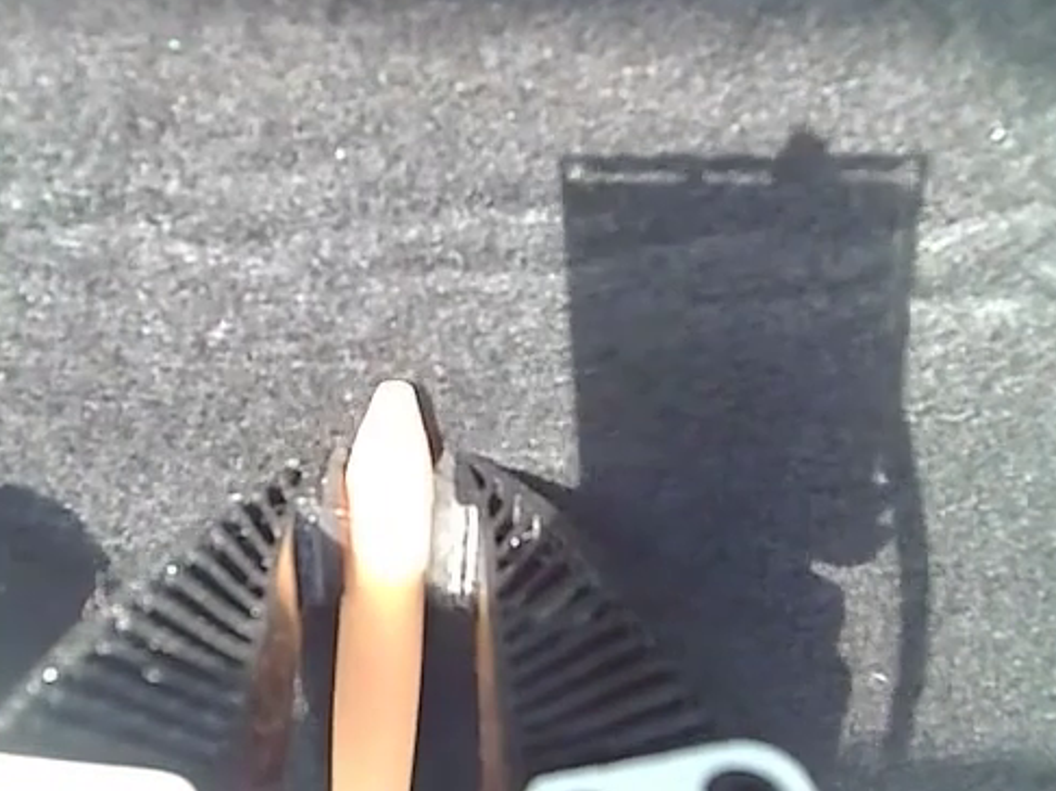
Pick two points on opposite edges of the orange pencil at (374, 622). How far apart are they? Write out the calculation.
Real size ≈ 1.0 cm
Edges: (340, 621), (425, 624)
Apparent size = sqrt((425 - 340)^2 + (624 - 621)^2) = 85 px
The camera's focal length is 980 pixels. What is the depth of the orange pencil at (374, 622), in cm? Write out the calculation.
Depth = focal length * real size / apparent size = 980 * 1.0 / 85 = 11.5 cm
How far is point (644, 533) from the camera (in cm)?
12.2
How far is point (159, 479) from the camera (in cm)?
12.1
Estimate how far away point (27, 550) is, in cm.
12.8
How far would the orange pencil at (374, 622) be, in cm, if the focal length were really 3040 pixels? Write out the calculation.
Depth = focal length * real size / apparent size = 3040 * 1.0 / 85 = 35.8 cm
